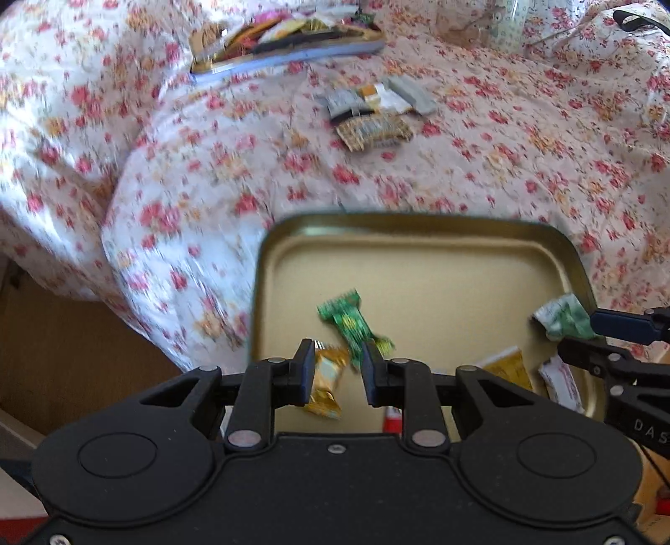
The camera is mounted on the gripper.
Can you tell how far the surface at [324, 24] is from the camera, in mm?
361
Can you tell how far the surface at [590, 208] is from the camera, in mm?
272
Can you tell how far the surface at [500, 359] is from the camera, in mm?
225
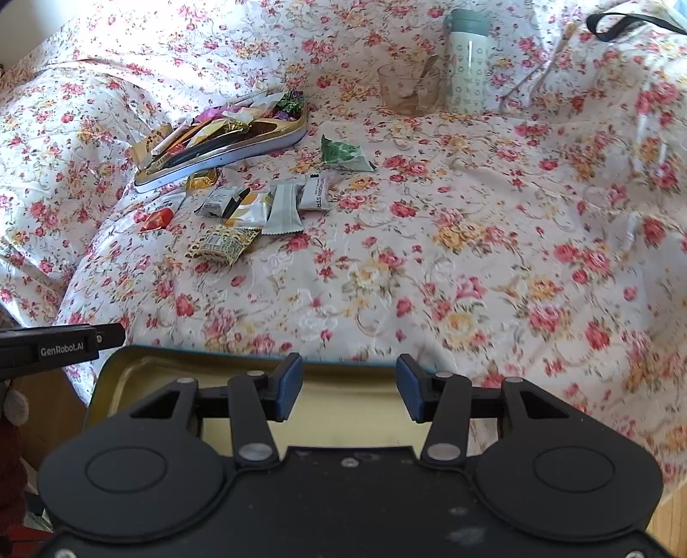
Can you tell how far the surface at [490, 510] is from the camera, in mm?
39
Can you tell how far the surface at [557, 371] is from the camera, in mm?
202
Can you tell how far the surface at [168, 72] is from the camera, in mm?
451
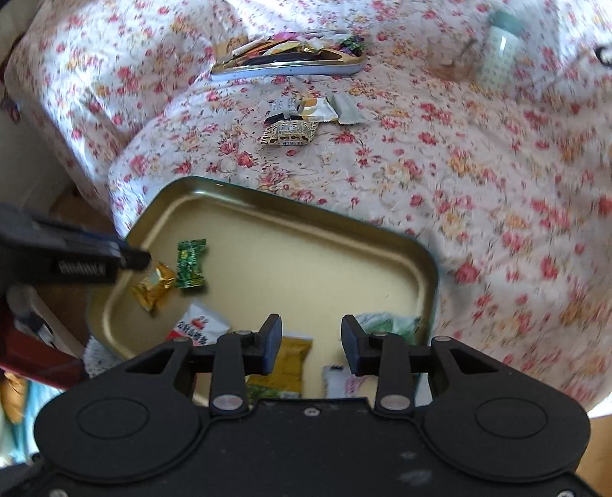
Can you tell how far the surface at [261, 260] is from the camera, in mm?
281
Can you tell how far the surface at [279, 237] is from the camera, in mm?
292
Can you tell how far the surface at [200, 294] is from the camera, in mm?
265
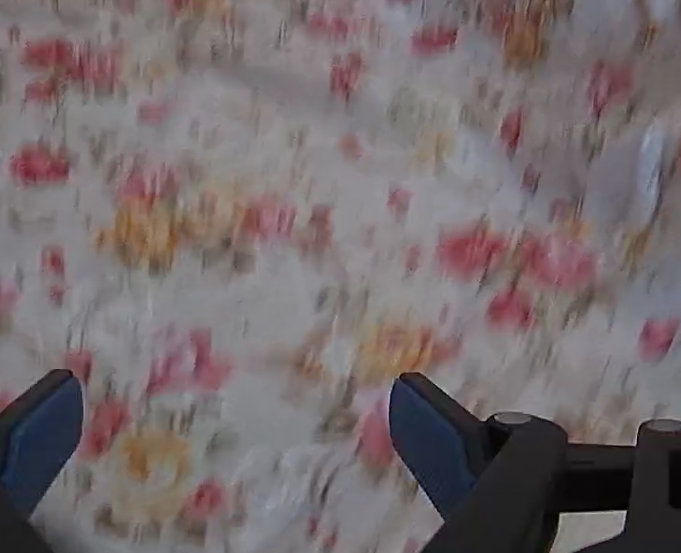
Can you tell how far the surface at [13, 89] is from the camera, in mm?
293
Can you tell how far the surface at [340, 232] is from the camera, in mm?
257
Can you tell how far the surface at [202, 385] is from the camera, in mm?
206
